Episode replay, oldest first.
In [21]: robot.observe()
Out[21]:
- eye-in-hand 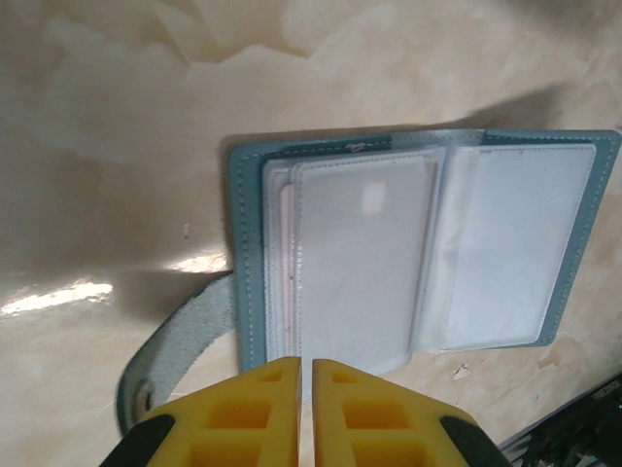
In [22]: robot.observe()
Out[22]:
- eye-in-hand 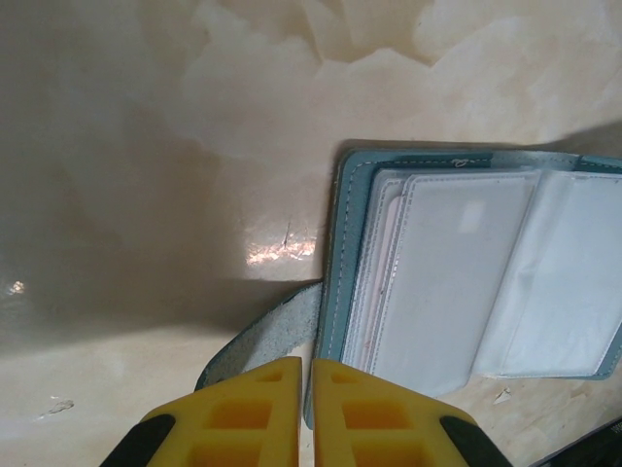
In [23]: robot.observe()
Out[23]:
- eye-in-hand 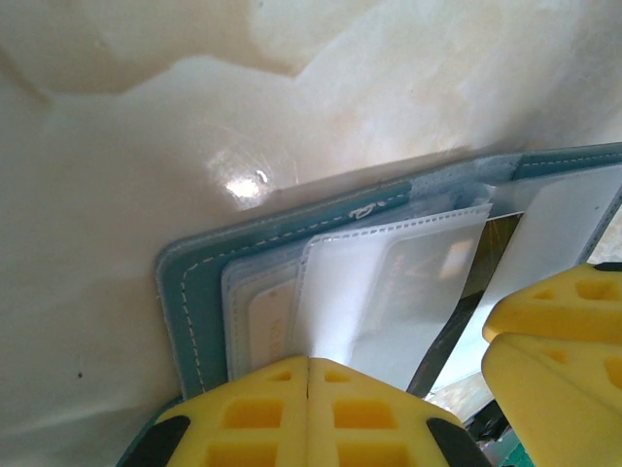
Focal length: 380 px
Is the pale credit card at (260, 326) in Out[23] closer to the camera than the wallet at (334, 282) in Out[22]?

Yes

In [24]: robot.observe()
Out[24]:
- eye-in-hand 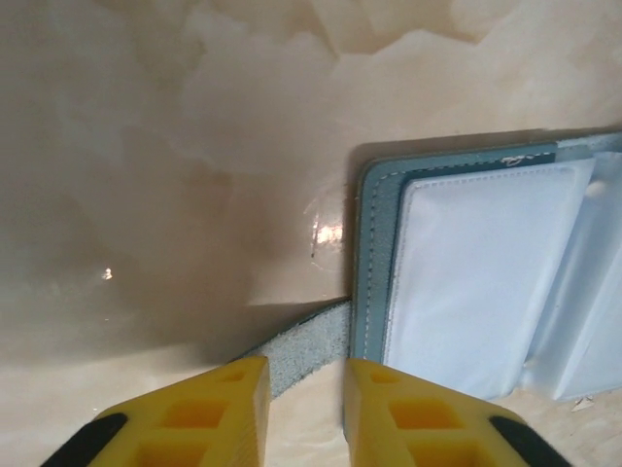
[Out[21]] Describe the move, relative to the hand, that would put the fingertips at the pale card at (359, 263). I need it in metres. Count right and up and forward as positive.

[+0.018, +0.006, +0.046]

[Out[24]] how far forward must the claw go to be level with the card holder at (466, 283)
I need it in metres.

0.025

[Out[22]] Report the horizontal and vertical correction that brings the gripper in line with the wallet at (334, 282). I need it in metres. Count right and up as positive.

[+0.008, +0.008]

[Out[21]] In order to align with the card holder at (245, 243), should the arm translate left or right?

left

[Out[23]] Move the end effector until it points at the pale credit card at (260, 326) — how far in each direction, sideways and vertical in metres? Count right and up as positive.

[-0.010, +0.022]

